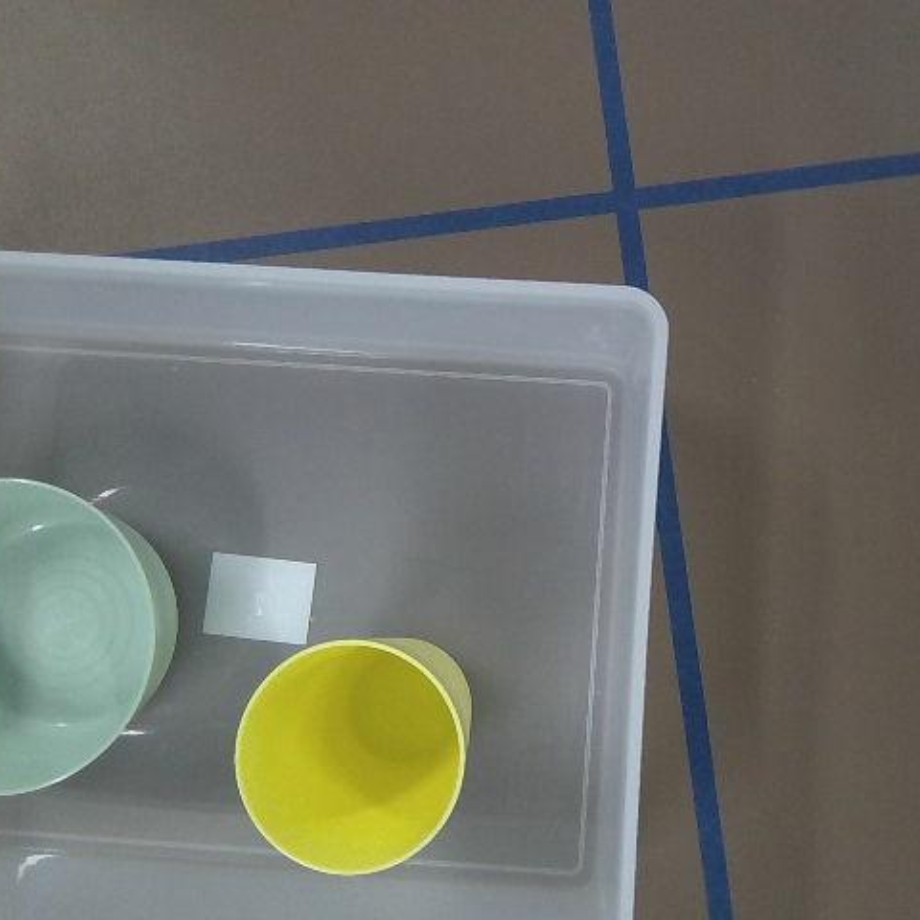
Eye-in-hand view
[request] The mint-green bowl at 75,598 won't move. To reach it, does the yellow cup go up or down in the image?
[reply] up
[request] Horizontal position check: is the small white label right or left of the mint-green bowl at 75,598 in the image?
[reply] right
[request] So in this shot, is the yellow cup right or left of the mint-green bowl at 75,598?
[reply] right
